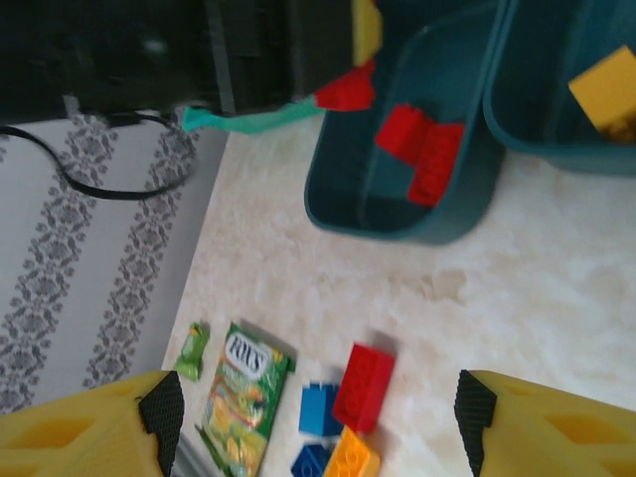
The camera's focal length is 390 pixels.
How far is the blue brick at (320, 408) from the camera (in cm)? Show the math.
Real size ≈ 4.1 cm
Opposite edges: (320, 385), (320, 436)
Size in the image = 436 - 385 = 51 px
Distance = focal length · real size / size in the image = 390 · 4.1 / 51 = 31.4 cm
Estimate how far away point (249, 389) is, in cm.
41.9
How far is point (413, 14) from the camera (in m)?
0.378
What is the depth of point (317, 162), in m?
0.372
